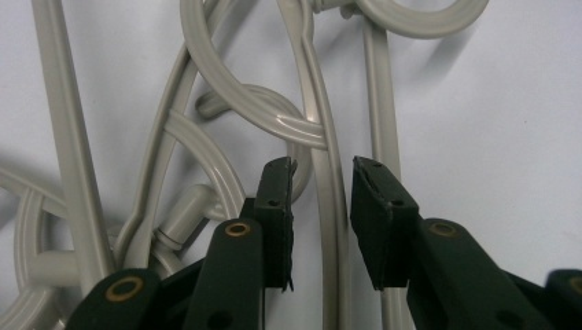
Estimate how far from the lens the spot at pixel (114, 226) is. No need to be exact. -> 0.13 metres.
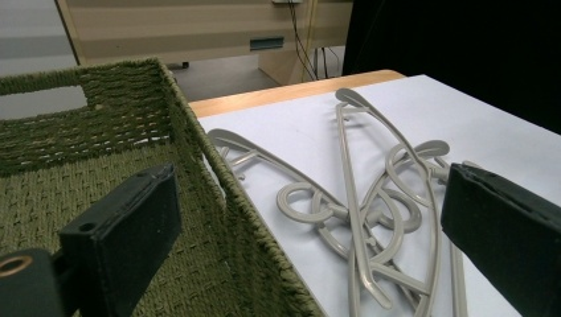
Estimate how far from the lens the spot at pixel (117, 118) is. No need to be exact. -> 0.35 metres.
